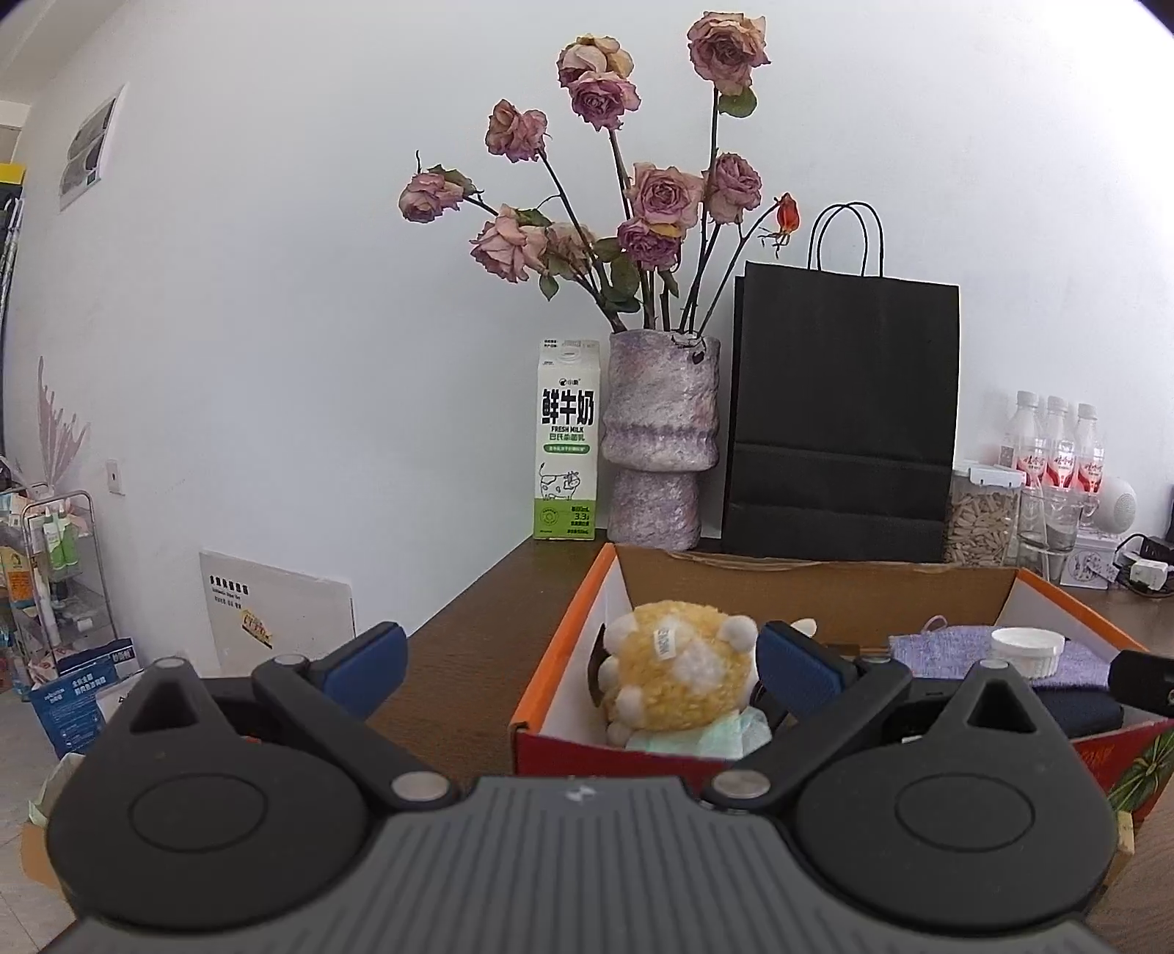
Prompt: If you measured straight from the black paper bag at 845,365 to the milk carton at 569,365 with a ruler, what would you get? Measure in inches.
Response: Around 12.2 in.

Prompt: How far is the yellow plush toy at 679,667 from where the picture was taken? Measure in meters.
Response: 0.196 m, roughly.

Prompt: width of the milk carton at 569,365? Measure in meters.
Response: roughly 0.069 m

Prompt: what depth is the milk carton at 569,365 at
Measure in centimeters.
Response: It's roughly 61.5 cm from the lens.

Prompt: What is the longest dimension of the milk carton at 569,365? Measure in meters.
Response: I'd put the milk carton at 569,365 at 0.232 m.

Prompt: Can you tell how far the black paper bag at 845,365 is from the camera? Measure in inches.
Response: Approximately 21.0 in.

